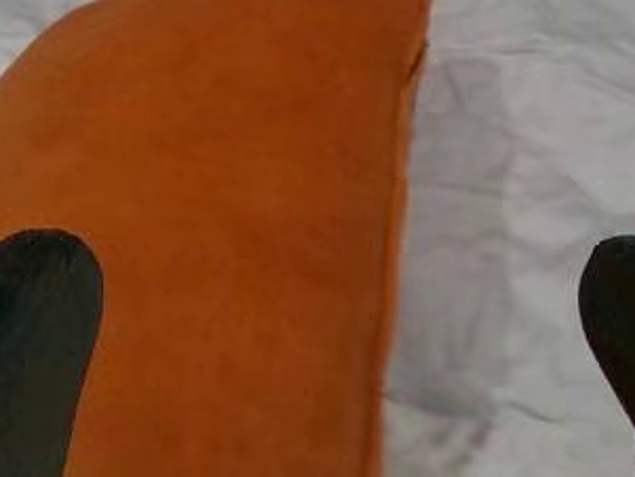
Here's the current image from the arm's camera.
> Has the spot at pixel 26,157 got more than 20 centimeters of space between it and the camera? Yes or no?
yes
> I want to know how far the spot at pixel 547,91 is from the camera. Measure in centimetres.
47.3 centimeters
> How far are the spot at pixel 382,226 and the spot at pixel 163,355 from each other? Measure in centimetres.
10.2 centimeters
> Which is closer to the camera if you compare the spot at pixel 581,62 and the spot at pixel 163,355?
the spot at pixel 163,355
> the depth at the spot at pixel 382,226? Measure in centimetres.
30.0 centimeters
